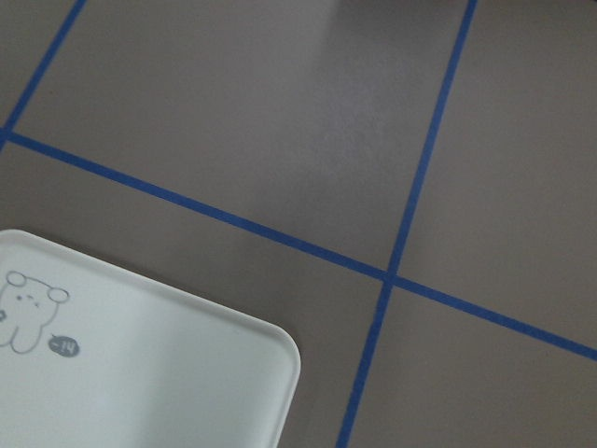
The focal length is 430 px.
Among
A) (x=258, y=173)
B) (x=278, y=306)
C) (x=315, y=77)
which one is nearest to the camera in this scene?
(x=278, y=306)

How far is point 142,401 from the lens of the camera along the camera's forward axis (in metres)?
0.379

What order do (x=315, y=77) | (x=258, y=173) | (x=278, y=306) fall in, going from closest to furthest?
(x=278, y=306) → (x=258, y=173) → (x=315, y=77)

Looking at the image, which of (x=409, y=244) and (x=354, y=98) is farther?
(x=354, y=98)

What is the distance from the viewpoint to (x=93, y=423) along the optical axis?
372 millimetres

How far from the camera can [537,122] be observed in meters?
0.473

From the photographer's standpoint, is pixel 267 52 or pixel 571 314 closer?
pixel 571 314

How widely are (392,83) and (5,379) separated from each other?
0.474 metres

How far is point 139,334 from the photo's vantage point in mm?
392

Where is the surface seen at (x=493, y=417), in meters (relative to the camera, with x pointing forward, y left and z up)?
(0.395, -0.180, -0.180)

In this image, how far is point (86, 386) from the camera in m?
0.379

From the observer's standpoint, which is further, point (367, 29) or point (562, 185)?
point (367, 29)

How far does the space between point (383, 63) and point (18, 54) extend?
0.394m

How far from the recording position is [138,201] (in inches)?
16.74

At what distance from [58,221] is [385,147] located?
1.104 ft

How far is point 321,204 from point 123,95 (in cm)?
23.7

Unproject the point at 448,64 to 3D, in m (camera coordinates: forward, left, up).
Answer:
(0.484, -0.168, 0.177)

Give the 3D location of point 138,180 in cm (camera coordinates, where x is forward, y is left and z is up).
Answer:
(43.0, 16.0, 4.2)

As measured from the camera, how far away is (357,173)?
44.7 cm

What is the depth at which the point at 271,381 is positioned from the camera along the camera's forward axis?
0.389m

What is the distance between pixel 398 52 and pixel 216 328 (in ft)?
1.166

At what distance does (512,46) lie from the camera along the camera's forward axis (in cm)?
49.5

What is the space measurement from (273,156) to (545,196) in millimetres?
288
